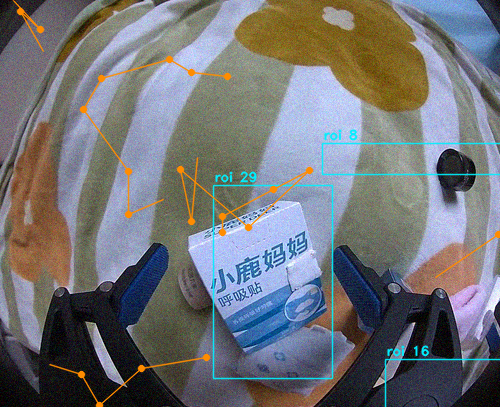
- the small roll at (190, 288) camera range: 11.5 cm
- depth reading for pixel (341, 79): 12.5 cm
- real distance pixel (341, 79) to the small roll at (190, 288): 19.3 cm
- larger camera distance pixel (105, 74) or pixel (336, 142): pixel (105, 74)
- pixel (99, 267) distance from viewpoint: 12.7 cm
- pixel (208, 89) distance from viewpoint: 13.2 cm
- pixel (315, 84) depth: 12.6 cm
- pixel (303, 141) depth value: 11.7 cm
